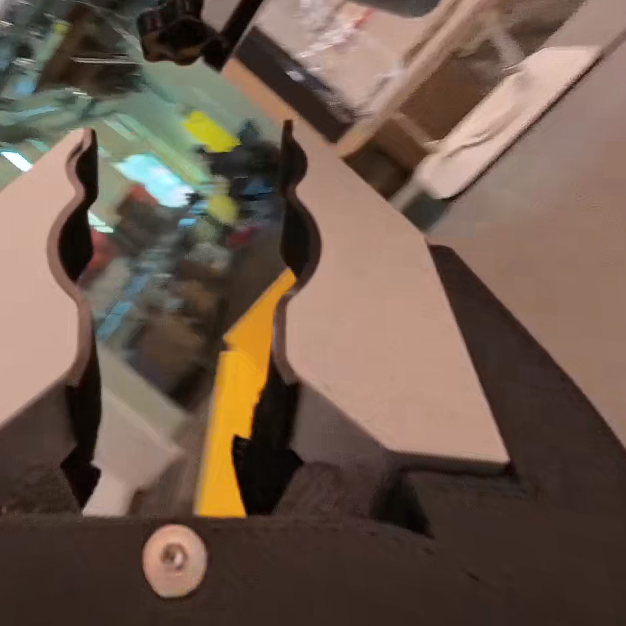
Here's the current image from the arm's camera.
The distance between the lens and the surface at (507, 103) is 689 millimetres.
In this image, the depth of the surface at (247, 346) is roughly 630 millimetres.
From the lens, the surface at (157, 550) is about 57 millimetres away.
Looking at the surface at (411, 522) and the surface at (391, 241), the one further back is the surface at (391, 241).
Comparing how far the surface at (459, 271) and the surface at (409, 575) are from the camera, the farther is the surface at (459, 271).
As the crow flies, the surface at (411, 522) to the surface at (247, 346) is 567 millimetres.
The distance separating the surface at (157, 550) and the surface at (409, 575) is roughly 23 millimetres.
